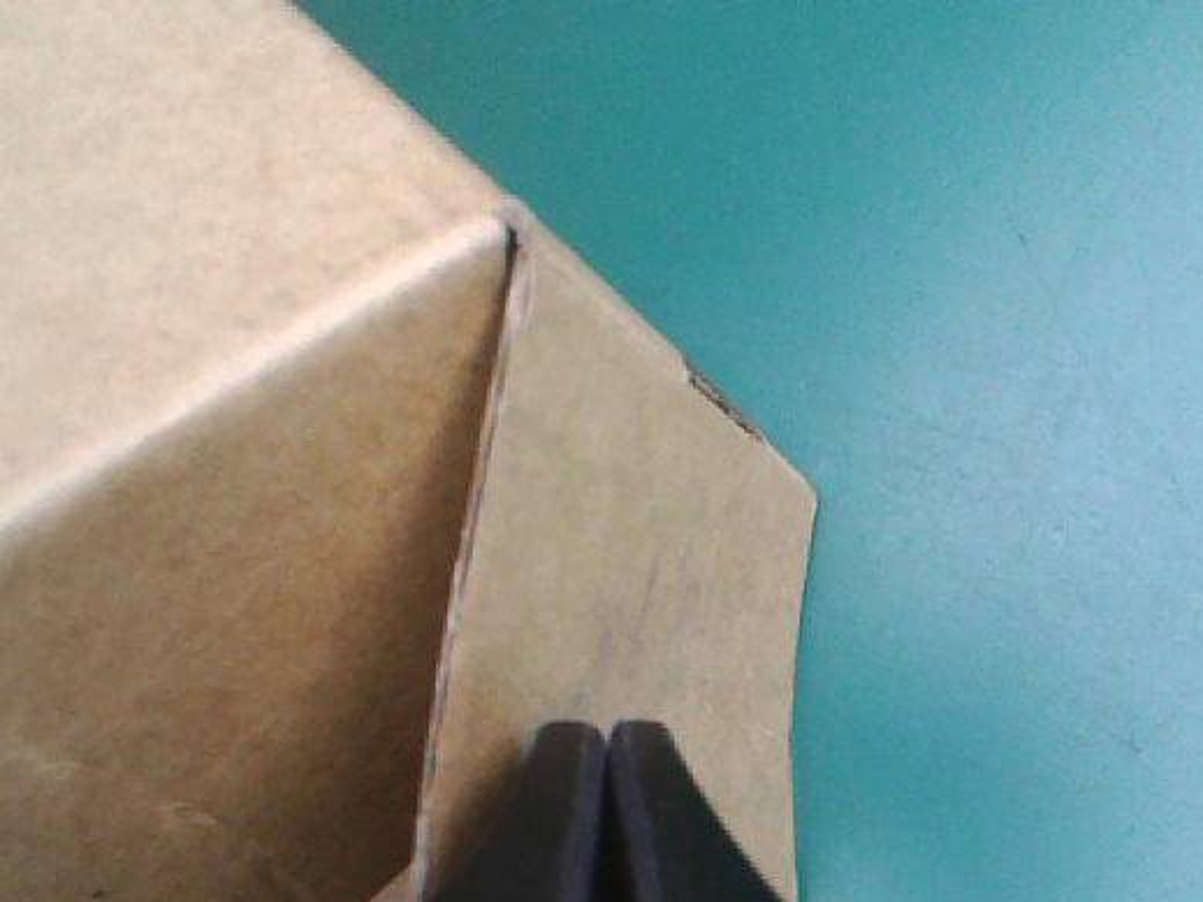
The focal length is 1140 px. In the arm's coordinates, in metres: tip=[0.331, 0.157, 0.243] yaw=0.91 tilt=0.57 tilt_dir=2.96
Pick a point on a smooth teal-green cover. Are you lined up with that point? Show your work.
Smooth teal-green cover: pixel (997, 253)
Spot straight below the gripper: (775, 734)
Gap right in the picture ≈ 0.051 m
Gap up in the picture ≈ 0.115 m
Picture right, in the arm's axes = (cos(yaw), sin(yaw)) = (cos(0.91), sin(0.91)) = (0.614, 0.790)
Picture up, in the arm's axes = (-sin(yaw), cos(yaw)) = (-0.790, 0.614)
Move = gap right * picture right + gap up * picture up = 0.051 * (0.614, 0.790) + 0.115 * (-0.790, 0.614) = (-0.060, 0.111) m
Goal = tip + move = (0.331, 0.157) + (-0.060, 0.111) = (0.271, 0.268) m
Distance to move = sqrt((-0.060)^2 + 0.111^2) = 0.126 m
Lined up (within 0.02 m)? 0.126 >= 0.02, so no
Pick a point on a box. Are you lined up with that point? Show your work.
Box: pixel (209, 399)
Spot straight below the gripper: (775, 734)
Gap right in the picture ≈ -0.021 m
Gap up in the picture ≈ 0.035 m
Picture right, in the arm's axes = (cos(yaw), sin(yaw)) = (cos(0.91), sin(0.91)) = (0.614, 0.790)
Picture up, in the arm's axes = (-sin(yaw), cos(yaw)) = (-0.790, 0.614)
Move = gap right * picture right + gap up * picture up = -0.021 * (0.614, 0.790) + 0.035 * (-0.790, 0.614) = (-0.041, 0.005) m
Goal = tip + move = (0.331, 0.157) + (-0.041, 0.005) = (0.290, 0.162) m
Distance to move = sqrt((-0.041)^2 + 0.005^2) = 0.041 m
Lined up (within 0.02 m)? 0.041 >= 0.02, so no
